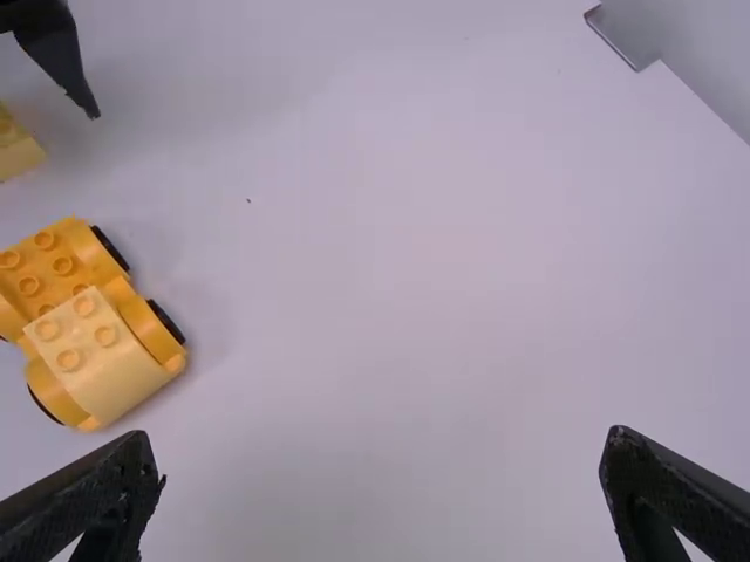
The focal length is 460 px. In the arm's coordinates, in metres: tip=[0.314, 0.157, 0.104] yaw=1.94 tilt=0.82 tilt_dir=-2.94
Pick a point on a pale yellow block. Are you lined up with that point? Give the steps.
Pale yellow block: pixel (102, 365)
Going straight down, the gripper lands at: (328, 456)
Gap right in the picture ≈ -0.097 m
Gap up in the picture ≈ 0.035 m
Picture right, in the arm's axes = (cos(yaw), sin(yaw)) = (cos(1.94), sin(1.94)) = (-0.361, 0.933)
Picture up, in the arm's axes = (-sin(yaw), cos(yaw)) = (-0.933, -0.361)
Move = gap right × picture right + gap up × picture up = -0.097 × (-0.361, 0.933) + 0.035 × (-0.933, -0.361) = (0.002, -0.103) m
Target = tip + move = (0.314, 0.157) + (0.002, -0.103) = (0.316, 0.054) m
Length of the move = √(0.002² + (-0.103)²) = 0.103 m
Lined up (within 0.02 m)? 0.103 ≥ 0.02, so no
